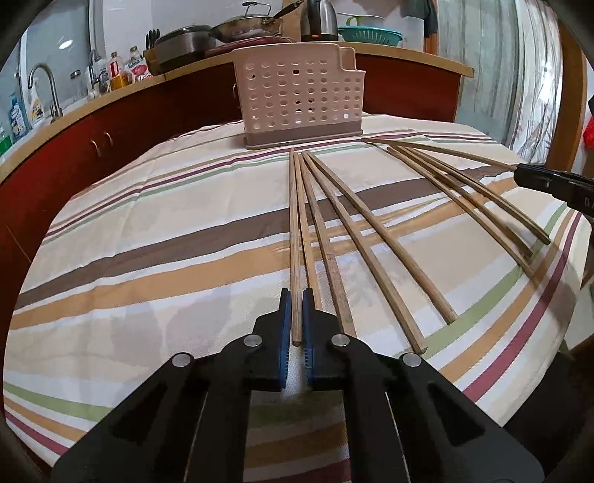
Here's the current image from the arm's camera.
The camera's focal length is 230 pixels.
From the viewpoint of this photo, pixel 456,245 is 155 mm away.
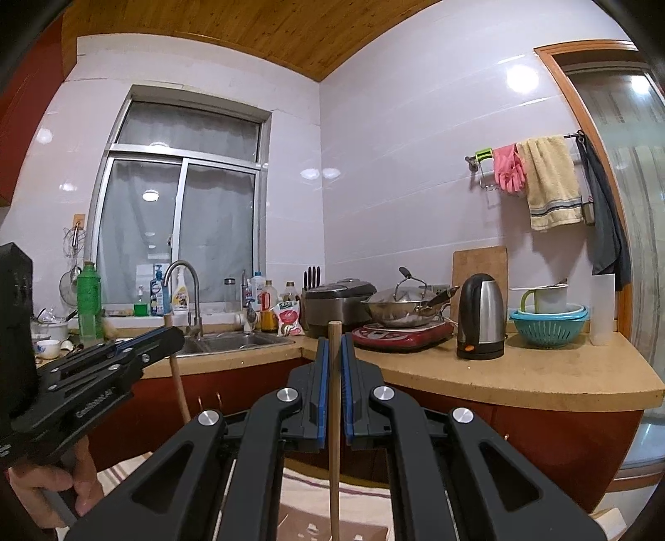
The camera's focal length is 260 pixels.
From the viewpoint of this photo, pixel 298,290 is 1362 mm away.
